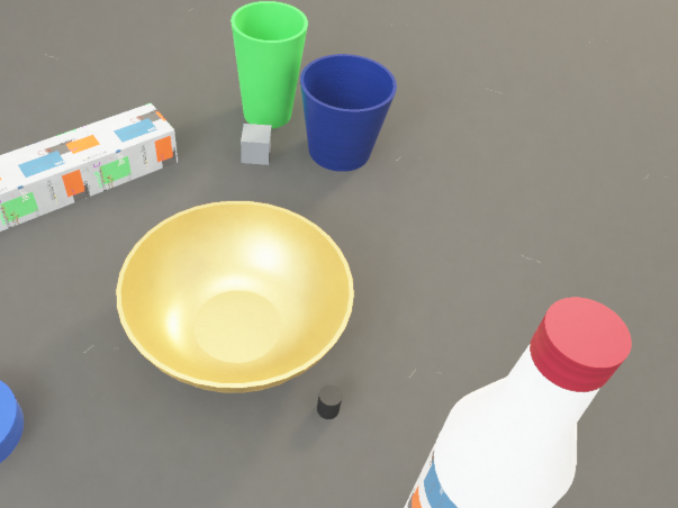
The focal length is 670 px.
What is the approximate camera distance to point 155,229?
488mm

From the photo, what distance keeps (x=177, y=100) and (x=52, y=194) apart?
0.182m

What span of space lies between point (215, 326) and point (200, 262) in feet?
0.180

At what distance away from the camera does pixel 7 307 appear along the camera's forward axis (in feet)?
1.621

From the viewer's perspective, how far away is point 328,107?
564 millimetres

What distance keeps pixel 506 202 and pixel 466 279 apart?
0.105 metres

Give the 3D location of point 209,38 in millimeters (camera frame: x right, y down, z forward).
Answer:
(-146, -242, 754)

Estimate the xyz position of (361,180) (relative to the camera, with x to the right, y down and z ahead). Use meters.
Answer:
(0.020, -0.068, 0.625)

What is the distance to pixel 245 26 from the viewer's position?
623 millimetres

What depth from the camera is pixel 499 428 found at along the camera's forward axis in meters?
0.281

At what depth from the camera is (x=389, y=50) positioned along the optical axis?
0.771 m

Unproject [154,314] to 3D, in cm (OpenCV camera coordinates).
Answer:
(-13.4, 4.4, 48.1)

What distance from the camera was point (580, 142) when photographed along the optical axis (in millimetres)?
692

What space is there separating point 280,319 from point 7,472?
0.695 ft

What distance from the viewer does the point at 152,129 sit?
584mm

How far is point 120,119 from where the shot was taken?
0.589 meters
